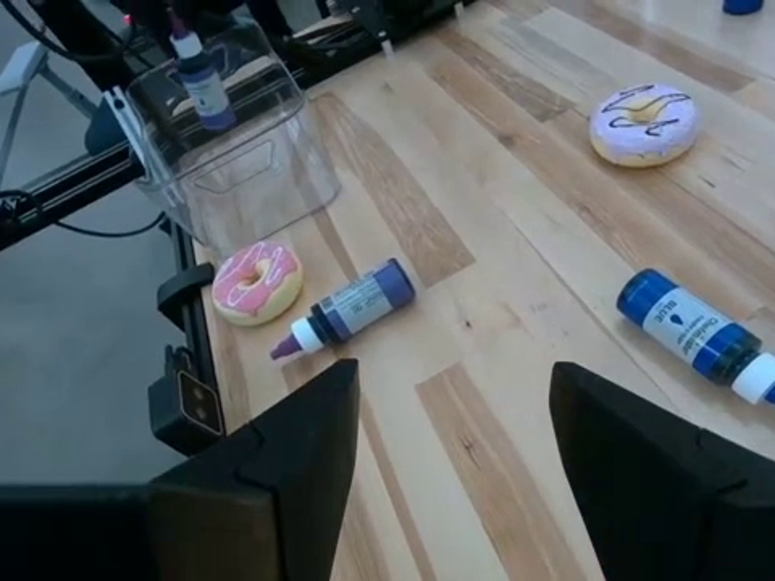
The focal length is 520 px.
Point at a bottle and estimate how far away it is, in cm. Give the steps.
Position in the image: (709, 341)
Edge pixels: (707, 376), (740, 327)
Span in the image = √((740 − 707)² + (376 − 327)²) = 59 px
Physical span ≈ 3.3 cm
Distance = focal length × physical span / span in the image = 520 × 3.3 / 59 = 29.1 cm
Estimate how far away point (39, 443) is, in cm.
172.3
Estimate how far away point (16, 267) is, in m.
2.487
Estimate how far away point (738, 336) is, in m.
0.286
